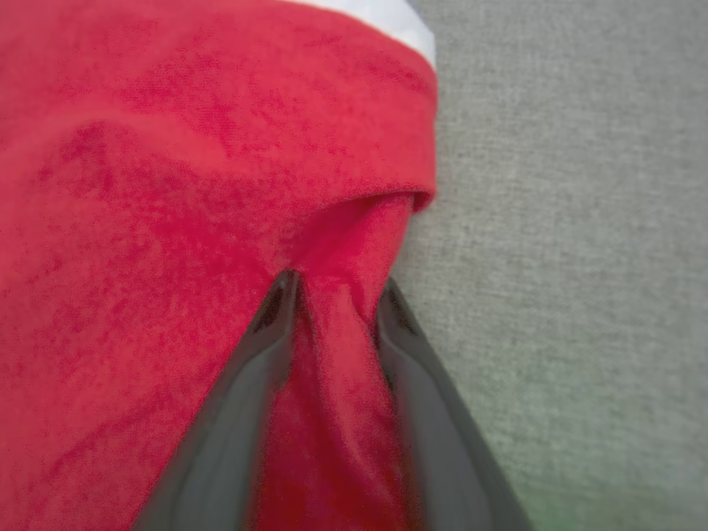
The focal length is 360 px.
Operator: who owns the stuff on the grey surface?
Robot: i can't tell who owns it from a photo.
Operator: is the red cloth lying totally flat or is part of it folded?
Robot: part of it is folded over, with some creases.
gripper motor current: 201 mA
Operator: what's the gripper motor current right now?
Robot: 201 mA
Operator: How far from the camera would you say the red garment at (89, 221) is? Answer in mm. Leave out the unit.
Robot: 106
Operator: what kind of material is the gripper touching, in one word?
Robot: fabric
